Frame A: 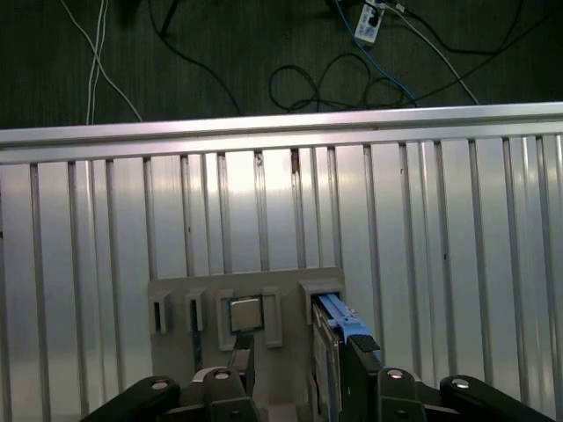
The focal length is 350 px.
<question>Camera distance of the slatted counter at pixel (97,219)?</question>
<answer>approx. 37.2 cm</answer>
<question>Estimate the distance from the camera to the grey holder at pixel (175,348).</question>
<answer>approx. 36.2 cm</answer>
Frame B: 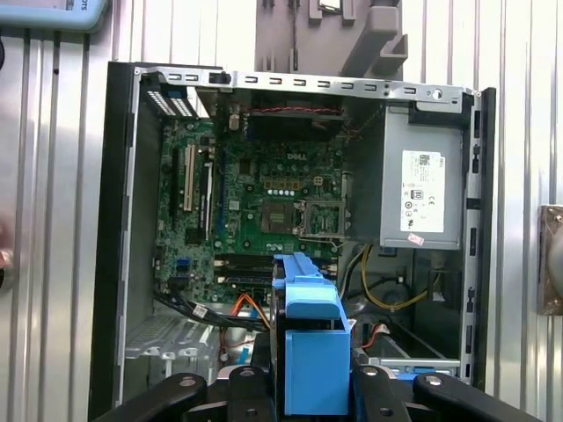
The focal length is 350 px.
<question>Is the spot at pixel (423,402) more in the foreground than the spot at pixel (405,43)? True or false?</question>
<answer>true</answer>
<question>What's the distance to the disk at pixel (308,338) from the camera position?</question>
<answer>approx. 11.1 cm</answer>
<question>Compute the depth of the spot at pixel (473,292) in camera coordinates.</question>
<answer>approx. 32.4 cm</answer>
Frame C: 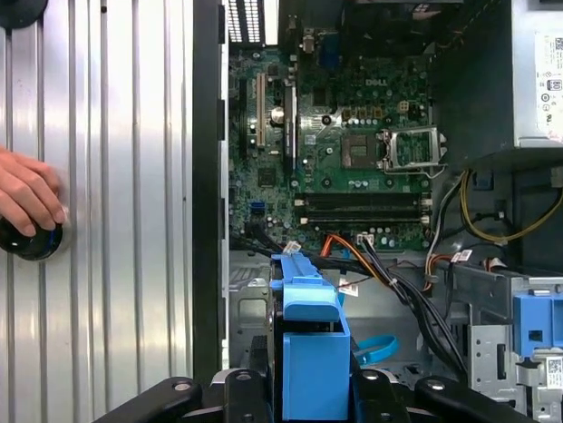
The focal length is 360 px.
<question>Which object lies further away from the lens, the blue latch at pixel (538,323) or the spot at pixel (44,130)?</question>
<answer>the spot at pixel (44,130)</answer>
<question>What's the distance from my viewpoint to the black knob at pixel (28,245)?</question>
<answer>approx. 39.1 cm</answer>
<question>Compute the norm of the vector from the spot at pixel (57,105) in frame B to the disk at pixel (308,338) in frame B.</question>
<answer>approx. 52.3 cm</answer>
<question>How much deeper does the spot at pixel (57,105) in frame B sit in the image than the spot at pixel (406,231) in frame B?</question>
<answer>approx. 14.6 cm</answer>
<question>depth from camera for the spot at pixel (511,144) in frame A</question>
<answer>approx. 39.1 cm</answer>
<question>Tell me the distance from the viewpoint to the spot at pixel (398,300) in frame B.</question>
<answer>approx. 48.4 cm</answer>
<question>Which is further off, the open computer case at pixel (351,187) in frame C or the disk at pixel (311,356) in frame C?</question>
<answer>the open computer case</answer>
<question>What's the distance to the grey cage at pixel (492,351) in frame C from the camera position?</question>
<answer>approx. 28.3 cm</answer>
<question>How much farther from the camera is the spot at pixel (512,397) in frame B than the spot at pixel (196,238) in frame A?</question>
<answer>12.6 cm</answer>
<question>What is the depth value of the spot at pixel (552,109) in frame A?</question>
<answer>approx. 39.2 cm</answer>
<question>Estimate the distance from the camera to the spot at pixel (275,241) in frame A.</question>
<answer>approx. 37.9 cm</answer>
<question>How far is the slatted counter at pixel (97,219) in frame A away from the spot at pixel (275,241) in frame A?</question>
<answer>approx. 19.3 cm</answer>
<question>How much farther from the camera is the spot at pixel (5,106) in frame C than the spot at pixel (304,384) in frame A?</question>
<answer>7.8 cm</answer>
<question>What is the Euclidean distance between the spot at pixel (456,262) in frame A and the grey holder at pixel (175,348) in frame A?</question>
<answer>approx. 31.7 cm</answer>
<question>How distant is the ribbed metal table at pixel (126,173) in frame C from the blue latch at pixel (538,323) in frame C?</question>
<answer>approx. 44.7 cm</answer>
